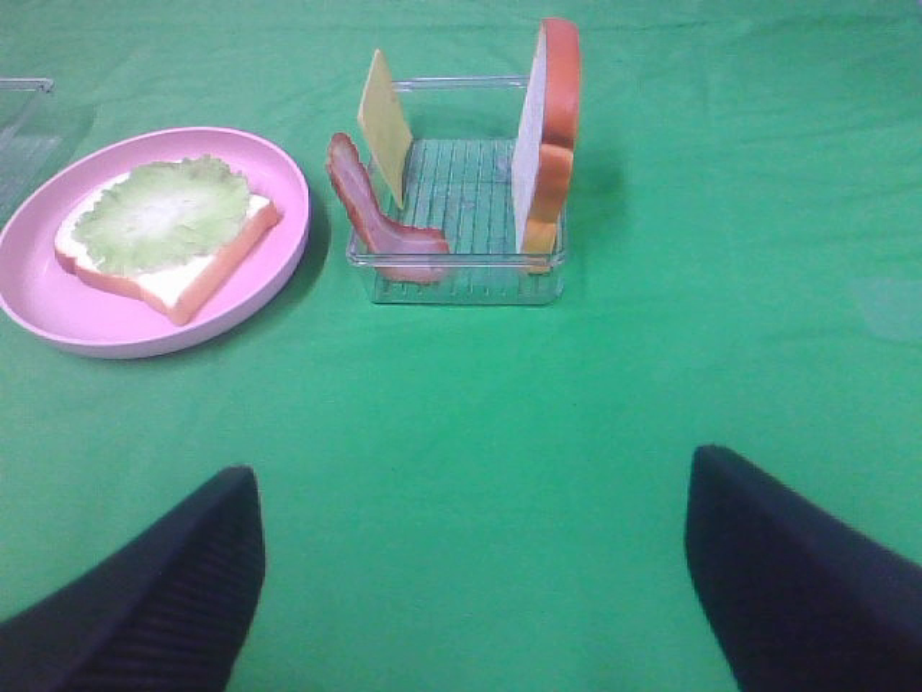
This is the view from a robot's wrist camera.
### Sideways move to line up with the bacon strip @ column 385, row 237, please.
left 4.6 cm

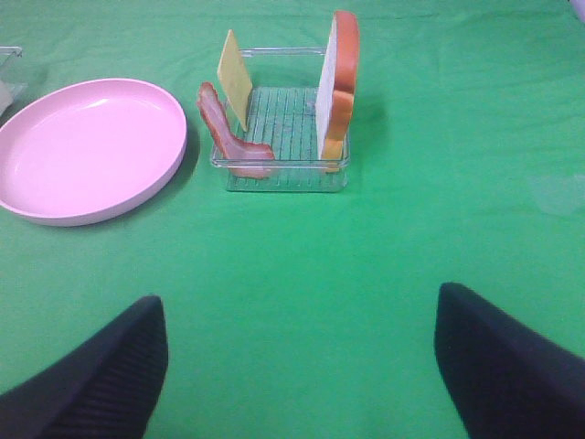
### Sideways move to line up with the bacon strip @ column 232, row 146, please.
left 5.8 cm

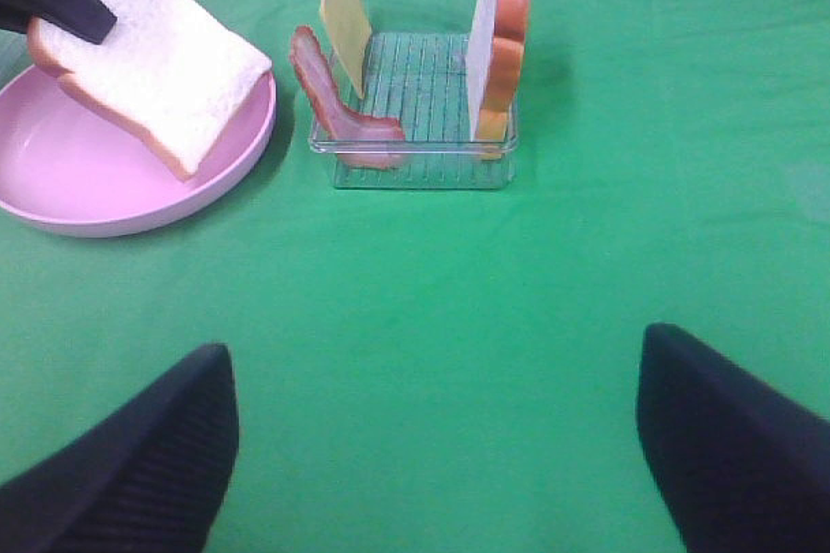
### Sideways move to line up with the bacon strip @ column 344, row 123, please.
left 5.2 cm

